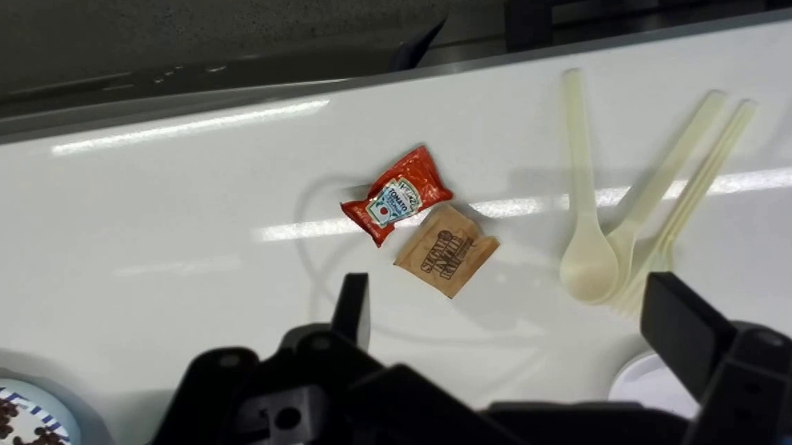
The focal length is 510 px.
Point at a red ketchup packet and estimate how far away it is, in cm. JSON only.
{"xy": [408, 190], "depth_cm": 32.2}
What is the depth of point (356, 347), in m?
0.122
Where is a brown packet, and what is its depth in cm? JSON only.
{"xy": [446, 251], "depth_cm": 33.8}
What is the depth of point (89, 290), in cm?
39.1
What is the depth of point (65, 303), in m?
0.399
